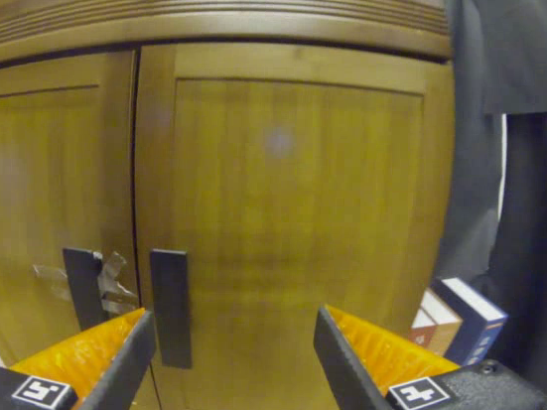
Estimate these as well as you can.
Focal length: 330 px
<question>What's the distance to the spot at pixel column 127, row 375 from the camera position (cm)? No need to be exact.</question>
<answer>approx. 10cm</answer>
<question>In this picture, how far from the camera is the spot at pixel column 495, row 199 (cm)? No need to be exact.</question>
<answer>approx. 87cm</answer>
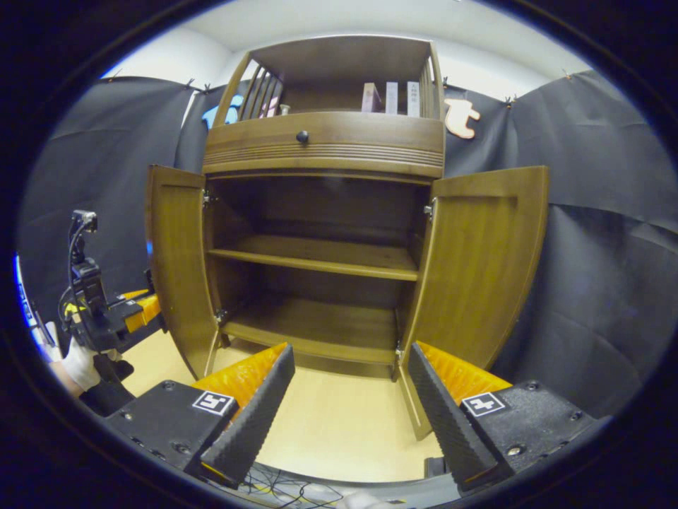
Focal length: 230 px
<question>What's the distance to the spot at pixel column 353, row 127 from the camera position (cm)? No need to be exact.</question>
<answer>approx. 40cm</answer>
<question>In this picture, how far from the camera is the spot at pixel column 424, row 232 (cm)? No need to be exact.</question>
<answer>approx. 46cm</answer>
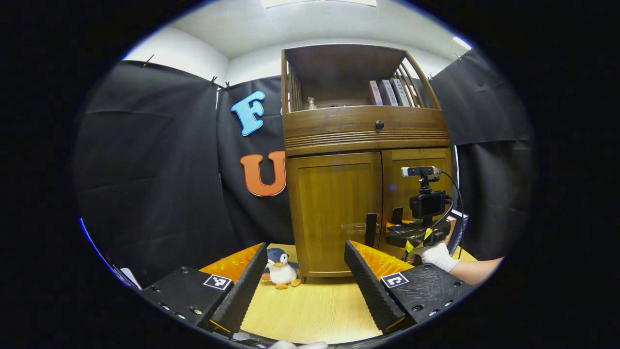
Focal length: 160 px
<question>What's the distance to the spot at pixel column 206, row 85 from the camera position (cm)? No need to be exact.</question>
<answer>approx. 69cm</answer>
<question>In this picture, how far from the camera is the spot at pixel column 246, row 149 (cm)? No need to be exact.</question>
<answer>approx. 90cm</answer>
